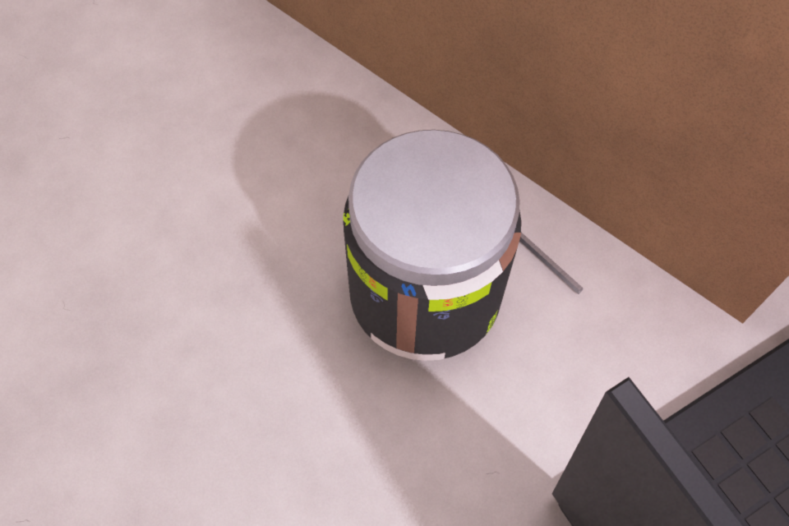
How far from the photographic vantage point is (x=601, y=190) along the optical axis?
45.0cm

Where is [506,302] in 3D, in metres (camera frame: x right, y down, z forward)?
(0.063, 0.022, 0.451)

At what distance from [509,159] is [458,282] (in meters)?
0.16

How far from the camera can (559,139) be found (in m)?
0.44

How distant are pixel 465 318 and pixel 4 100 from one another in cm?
33.6

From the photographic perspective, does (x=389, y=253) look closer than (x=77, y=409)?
Yes

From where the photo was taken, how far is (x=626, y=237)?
464mm

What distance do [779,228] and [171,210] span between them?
0.33 metres

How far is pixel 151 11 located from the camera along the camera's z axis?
21.75 inches

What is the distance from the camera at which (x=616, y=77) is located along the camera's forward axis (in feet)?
1.25

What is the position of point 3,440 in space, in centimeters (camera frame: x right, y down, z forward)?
(-19.9, 9.0, 41.3)

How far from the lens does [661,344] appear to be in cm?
44.0

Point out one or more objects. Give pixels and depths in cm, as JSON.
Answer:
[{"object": "jar", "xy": [430, 242], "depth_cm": 35.3}]

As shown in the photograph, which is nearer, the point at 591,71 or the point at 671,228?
the point at 591,71

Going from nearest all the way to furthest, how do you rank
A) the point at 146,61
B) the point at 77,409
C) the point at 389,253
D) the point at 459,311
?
the point at 389,253
the point at 459,311
the point at 77,409
the point at 146,61

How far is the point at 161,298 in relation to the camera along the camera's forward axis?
451mm

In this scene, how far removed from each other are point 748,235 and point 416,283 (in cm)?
16.9

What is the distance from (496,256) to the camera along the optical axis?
1.167 ft
